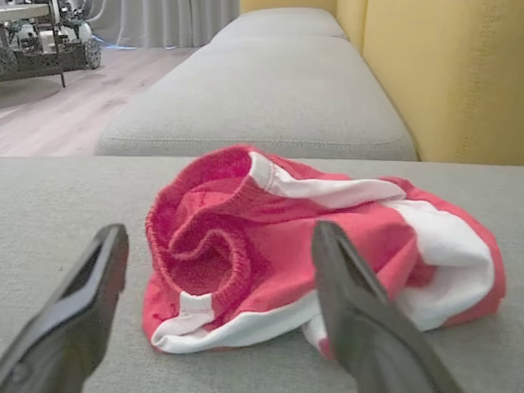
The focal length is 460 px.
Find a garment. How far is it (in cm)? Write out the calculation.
Location: (233, 216)
Opposite edges: (151, 250), (496, 245)
Apparent size = sqrt((496 - 151)^2 + (250 - 245)^2) = 345 px
Physical size ≈ 21.2 cm
Distance from the camera = focal length * physical size / apparent size = 460 * 21.2 / 345 = 28.3 cm
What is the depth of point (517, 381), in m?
0.253
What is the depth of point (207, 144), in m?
0.766
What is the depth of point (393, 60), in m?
1.059
